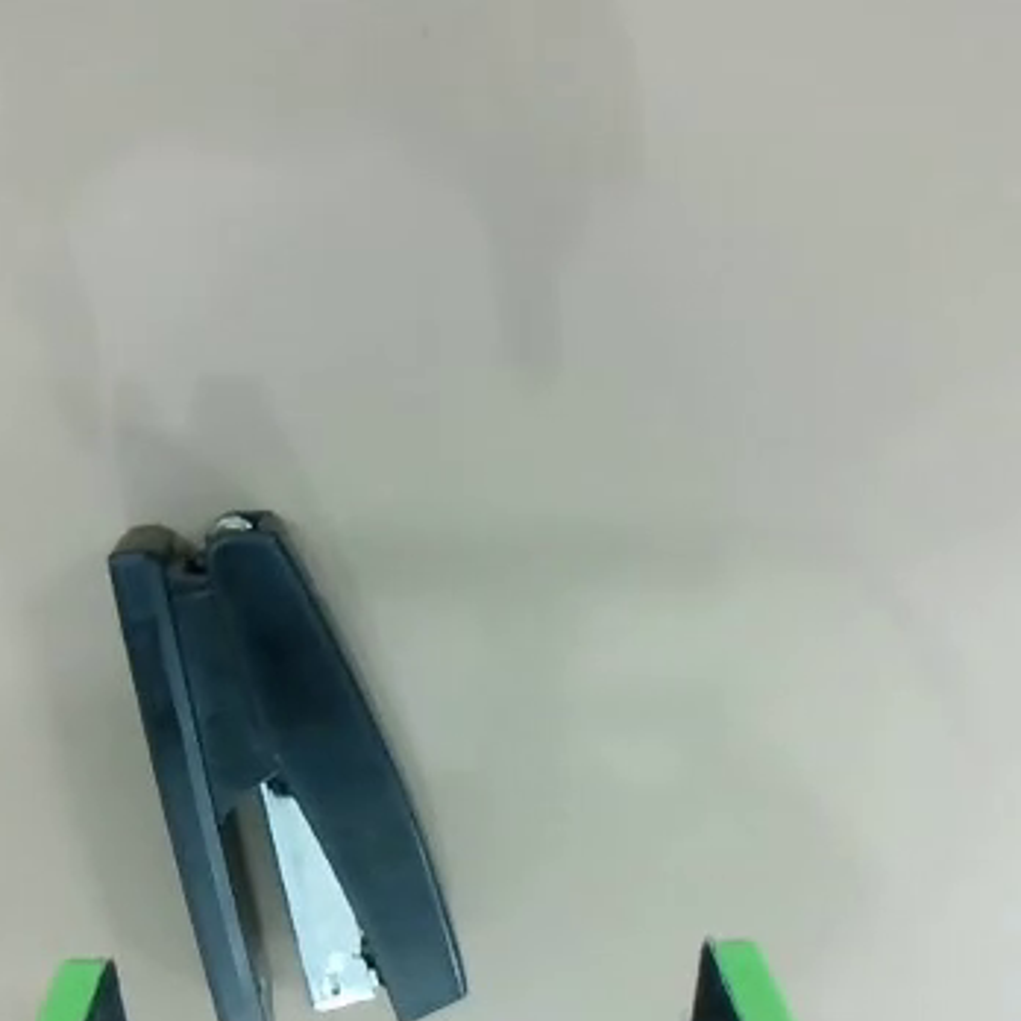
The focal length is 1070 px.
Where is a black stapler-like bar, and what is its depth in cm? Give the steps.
Location: (253, 705)
Edges: (164, 811), (384, 749)
Apparent size = √((384 - 164)² + (811 - 749)²) = 229 px
True size ≈ 4.4 cm
Distance = focal length · true size / apparent size = 1070 · 4.4 / 229 = 20.6 cm
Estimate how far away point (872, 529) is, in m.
0.224
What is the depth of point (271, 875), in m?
0.237
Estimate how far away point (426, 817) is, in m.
0.238
